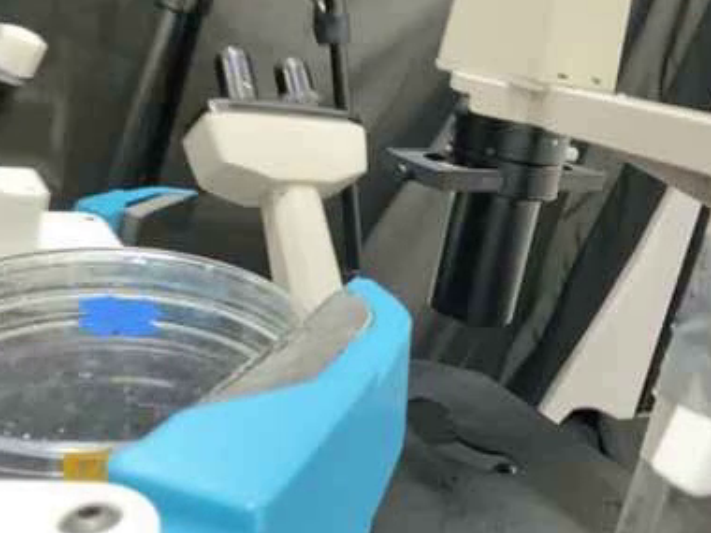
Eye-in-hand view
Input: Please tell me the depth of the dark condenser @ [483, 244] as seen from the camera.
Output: 0.42 meters or so.
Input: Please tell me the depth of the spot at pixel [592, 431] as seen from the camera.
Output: 0.96 meters or so.
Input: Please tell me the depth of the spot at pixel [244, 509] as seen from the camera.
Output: 0.07 meters or so.
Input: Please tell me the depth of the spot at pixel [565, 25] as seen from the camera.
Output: 0.38 meters or so.
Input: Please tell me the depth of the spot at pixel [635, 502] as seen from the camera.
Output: 0.34 meters or so.
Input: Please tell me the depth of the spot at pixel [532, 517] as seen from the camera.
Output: 0.42 meters or so.
